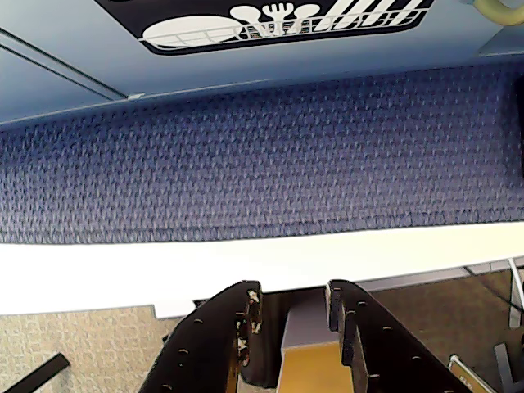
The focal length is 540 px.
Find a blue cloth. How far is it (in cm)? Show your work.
Position in the image: (262, 156)
Edges: (257, 90), (267, 237)
Apparent span = √((267 - 257)² + (237 - 90)²) = 147 px
True span ≈ 8.7 cm
Distance = focal length · true span / apparent span = 540 · 8.7 / 147 = 32.0 cm
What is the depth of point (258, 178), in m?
0.317
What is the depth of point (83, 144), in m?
0.318
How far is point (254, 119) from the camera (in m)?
0.314
